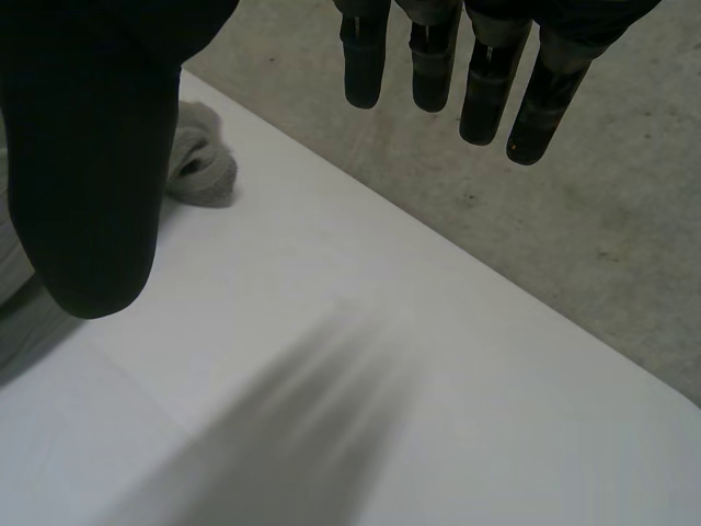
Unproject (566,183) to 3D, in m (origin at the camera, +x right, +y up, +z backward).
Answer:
(0.309, 0.107, -0.602)

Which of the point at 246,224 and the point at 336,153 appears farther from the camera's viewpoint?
the point at 336,153

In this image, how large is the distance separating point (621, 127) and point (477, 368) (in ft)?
1.209

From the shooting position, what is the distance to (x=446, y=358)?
484 millimetres

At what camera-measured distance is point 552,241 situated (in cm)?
63.0

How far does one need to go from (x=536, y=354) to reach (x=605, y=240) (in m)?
0.196

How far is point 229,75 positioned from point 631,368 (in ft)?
2.695

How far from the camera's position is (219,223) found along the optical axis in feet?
1.706

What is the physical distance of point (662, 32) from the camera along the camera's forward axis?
1.683ft

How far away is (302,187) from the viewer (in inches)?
25.02

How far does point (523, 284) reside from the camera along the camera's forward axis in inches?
26.09

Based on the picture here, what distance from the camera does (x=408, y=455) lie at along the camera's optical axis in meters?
0.374

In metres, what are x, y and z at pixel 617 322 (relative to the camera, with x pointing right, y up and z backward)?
(0.392, -0.092, -0.621)

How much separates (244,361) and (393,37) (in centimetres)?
52.7

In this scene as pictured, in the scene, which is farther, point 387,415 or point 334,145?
point 334,145

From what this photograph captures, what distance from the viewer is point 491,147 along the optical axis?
633 mm

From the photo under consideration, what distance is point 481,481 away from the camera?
1.244 ft

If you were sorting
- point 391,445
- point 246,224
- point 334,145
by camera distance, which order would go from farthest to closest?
1. point 334,145
2. point 246,224
3. point 391,445

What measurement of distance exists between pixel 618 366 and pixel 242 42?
80.3 centimetres

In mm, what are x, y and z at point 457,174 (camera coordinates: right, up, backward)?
(171, 131, -665)

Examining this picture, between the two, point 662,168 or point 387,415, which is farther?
point 662,168

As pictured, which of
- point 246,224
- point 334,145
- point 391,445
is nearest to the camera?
point 391,445

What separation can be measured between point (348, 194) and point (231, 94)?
329mm
